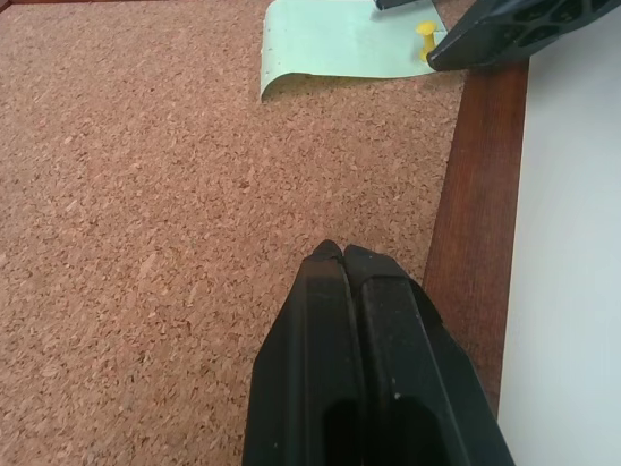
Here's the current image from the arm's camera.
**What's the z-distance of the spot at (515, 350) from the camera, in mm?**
around 101 mm

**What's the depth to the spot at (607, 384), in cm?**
around 9.4 cm

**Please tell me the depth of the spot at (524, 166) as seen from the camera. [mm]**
around 131 mm

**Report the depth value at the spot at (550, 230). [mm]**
around 117 mm

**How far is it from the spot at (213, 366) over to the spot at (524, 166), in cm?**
around 10.3 cm

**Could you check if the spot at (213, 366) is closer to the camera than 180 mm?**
yes

